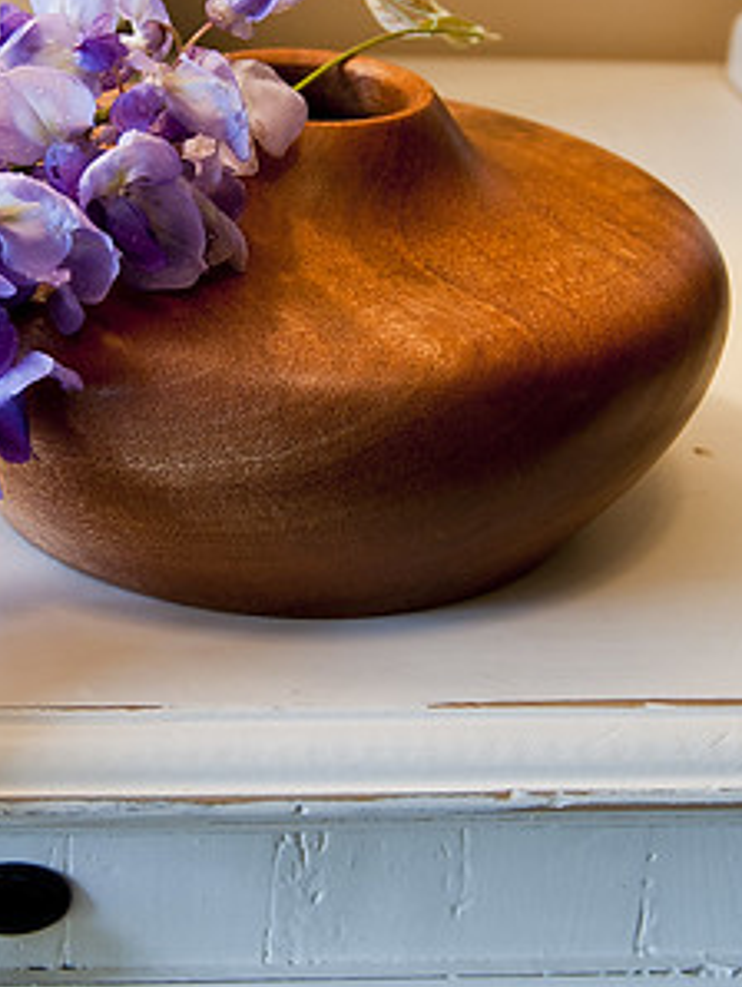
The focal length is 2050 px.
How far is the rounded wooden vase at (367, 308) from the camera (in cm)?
42.6
